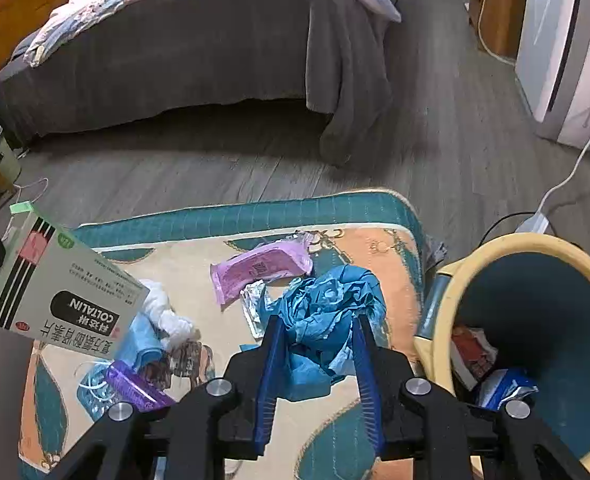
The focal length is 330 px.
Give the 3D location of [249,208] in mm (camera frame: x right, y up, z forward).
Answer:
(-56, 39, 395)

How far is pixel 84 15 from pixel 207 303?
42.08 inches

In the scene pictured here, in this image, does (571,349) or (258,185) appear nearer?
(571,349)

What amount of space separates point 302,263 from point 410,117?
2.363 feet

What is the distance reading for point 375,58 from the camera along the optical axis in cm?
67.6

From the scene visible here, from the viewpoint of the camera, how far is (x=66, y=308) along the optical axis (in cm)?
17.0

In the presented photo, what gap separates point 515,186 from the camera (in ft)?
2.122

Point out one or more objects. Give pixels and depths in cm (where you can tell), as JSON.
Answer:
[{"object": "air purifier", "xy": [578, 44]}, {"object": "blister pack", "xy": [253, 304], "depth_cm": 32.8}, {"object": "patterned rug", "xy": [350, 458], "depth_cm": 22.4}, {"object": "bin", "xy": [535, 246], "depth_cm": 27.1}, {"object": "purple packet", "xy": [260, 270], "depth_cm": 34.2}, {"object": "crumpled blue wad", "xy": [328, 299], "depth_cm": 12.5}]

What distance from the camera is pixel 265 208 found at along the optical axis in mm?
390

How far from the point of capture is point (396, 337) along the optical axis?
280 mm

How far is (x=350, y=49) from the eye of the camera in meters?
0.577

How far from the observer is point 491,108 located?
0.834 metres

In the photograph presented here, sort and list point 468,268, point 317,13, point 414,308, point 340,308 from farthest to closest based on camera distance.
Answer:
point 317,13
point 414,308
point 468,268
point 340,308

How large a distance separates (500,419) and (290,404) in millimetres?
238

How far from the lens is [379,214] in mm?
364

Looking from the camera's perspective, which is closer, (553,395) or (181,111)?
(553,395)

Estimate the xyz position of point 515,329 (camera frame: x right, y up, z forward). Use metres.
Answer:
(0.309, -0.125, 0.370)

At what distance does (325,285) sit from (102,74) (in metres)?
1.105
